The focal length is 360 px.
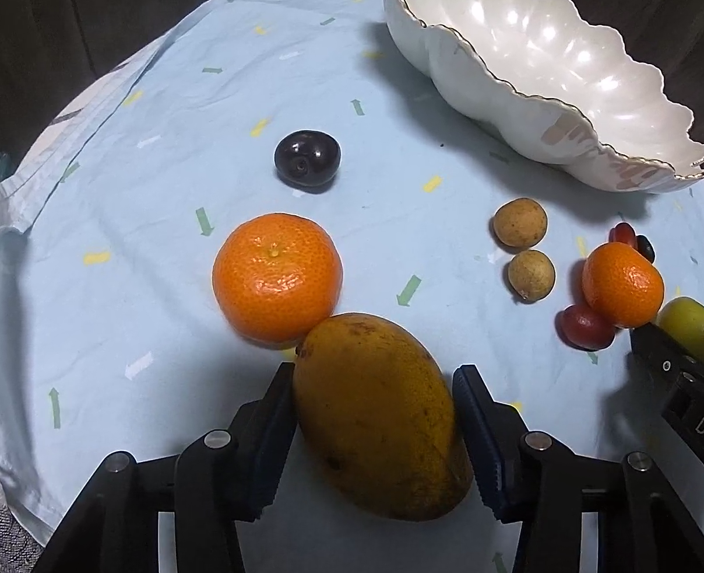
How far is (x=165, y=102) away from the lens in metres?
0.175

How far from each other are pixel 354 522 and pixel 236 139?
0.596ft

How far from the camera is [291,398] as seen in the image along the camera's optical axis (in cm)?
10.2

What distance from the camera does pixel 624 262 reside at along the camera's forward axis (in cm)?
13.1

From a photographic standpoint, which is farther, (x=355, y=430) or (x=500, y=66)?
(x=500, y=66)

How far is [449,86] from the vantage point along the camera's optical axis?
0.160 m

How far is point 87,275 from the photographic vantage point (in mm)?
128

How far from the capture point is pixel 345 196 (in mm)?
164

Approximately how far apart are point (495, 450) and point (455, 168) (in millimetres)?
154

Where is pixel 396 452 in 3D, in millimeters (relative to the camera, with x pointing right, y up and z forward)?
(11, -44, 87)

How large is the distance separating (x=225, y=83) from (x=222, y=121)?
0.038 metres

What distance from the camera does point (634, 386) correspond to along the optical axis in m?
0.140

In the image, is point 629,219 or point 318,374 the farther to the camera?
point 629,219

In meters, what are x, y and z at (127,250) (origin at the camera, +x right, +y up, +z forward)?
(-0.100, 0.015, 0.136)

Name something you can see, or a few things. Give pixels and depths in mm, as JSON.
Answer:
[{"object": "yellow-orange mango", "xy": [375, 409], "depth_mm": 91}, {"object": "dark plum", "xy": [306, 159], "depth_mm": 147}, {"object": "light blue cloth", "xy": [148, 212], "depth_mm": 145}, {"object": "orange", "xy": [277, 280], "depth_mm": 106}]

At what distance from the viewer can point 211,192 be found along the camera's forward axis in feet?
0.507

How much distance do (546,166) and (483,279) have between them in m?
0.107

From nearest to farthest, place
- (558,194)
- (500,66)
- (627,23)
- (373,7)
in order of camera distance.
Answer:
1. (558,194)
2. (500,66)
3. (373,7)
4. (627,23)
